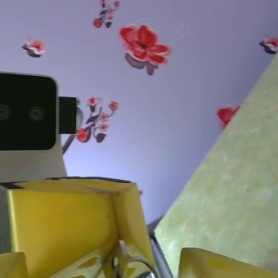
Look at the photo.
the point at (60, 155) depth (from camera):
7.0 in
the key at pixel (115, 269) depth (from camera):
3.6 in
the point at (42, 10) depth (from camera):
25.2 in
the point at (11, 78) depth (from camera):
6.4 in
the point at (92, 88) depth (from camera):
26.7 in
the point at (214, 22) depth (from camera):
27.5 in
